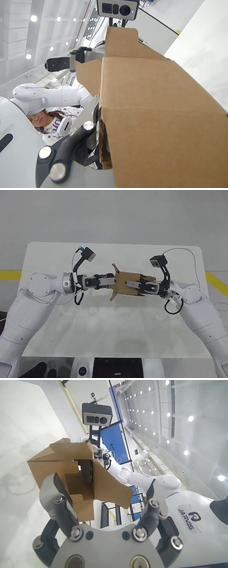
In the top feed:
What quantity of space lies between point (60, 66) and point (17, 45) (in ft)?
16.35

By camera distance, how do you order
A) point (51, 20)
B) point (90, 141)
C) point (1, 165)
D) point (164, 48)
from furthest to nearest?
point (51, 20)
point (164, 48)
point (1, 165)
point (90, 141)

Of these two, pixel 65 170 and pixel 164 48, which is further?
pixel 164 48

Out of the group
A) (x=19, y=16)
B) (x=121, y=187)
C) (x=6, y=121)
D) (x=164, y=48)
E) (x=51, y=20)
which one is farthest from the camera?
(x=51, y=20)

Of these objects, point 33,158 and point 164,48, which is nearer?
point 33,158

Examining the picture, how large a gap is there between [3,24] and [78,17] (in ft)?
10.98

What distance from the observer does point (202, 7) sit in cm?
40.2

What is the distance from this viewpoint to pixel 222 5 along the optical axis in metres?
0.31

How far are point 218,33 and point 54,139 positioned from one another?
1036mm

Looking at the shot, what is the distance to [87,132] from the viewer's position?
79mm

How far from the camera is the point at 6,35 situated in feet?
10.26

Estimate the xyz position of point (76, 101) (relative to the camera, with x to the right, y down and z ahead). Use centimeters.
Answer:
(-17.4, 3.2, 52.0)

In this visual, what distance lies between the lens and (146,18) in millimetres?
1290

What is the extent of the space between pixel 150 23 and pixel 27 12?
4.33 metres

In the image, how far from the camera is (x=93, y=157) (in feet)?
2.44

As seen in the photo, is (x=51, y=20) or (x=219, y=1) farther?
(x=51, y=20)

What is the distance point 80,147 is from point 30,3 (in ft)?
17.00

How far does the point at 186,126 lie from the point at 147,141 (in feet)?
0.09

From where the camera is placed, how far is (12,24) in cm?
311.6

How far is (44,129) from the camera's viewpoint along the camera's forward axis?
2.719 ft

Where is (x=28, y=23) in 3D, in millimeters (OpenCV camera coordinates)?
(-2999, -2493, 3608)

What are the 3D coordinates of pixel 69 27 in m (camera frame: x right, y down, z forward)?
(-2.137, -3.232, 5.212)

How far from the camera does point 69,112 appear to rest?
938 mm
